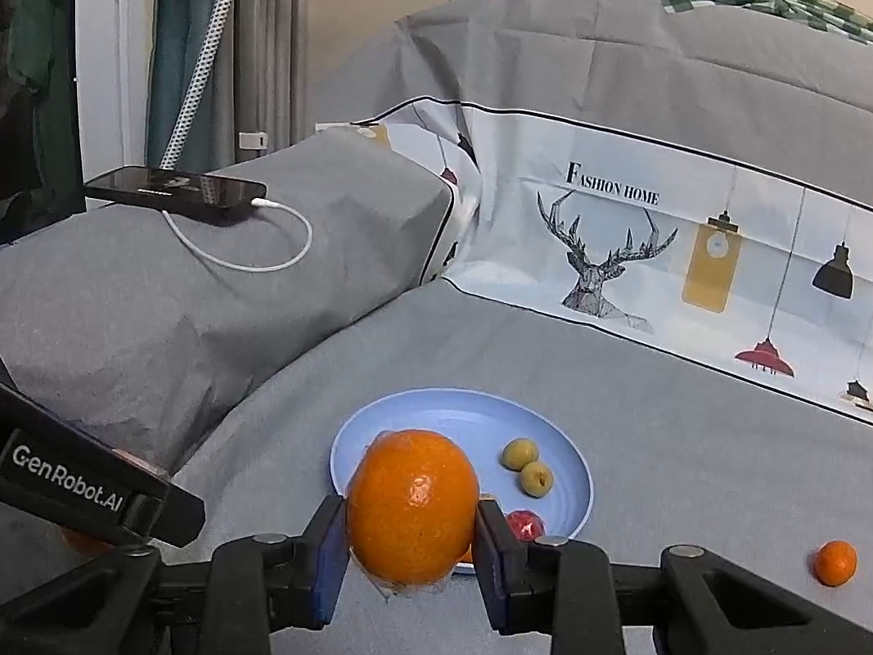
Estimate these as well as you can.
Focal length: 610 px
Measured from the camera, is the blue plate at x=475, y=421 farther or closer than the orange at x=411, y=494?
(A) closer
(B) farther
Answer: (B)
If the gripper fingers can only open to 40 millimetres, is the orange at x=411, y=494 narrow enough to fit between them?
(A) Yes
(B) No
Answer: (A)
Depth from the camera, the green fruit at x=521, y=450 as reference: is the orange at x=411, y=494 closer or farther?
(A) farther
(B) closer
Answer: (B)
